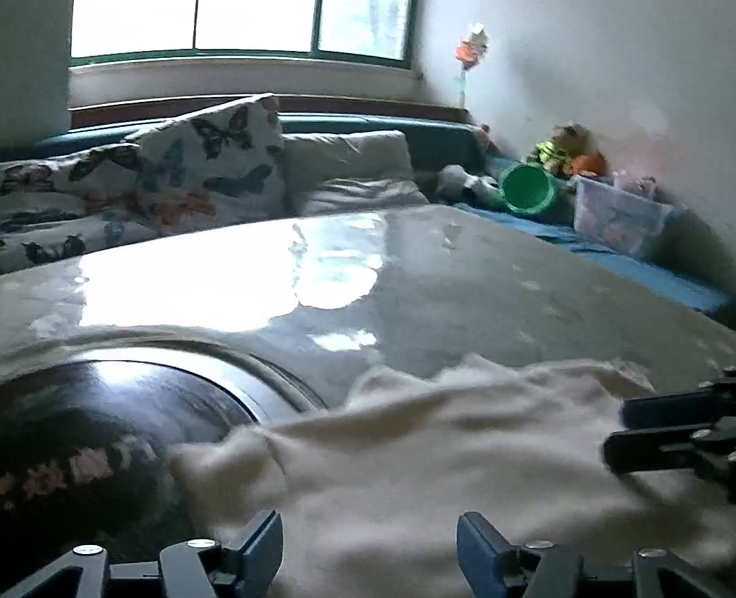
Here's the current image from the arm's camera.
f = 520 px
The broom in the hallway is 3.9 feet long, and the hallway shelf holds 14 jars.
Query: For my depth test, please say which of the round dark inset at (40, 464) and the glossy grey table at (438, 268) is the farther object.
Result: the glossy grey table
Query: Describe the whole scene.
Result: A glossy grey table with a round dark inset fills the foreground, and a crumpled beige cloth lies on it near black gripper fingers. Behind the table, cushions, some with butterfly prints, rest on blue-green seating below a bright window. Toys and a clear plastic bin sit in the corner on the right.
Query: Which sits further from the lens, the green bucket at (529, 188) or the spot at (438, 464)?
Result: the green bucket
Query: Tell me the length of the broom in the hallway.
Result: The broom in the hallway is 3.9 feet long.
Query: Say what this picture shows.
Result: A beige cloth lies on a shiny grey table in front of a gripper, with cushions and toys on the seating behind it.
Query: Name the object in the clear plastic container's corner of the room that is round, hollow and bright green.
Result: It looks like a green plastic bucket or basin lying on its side.
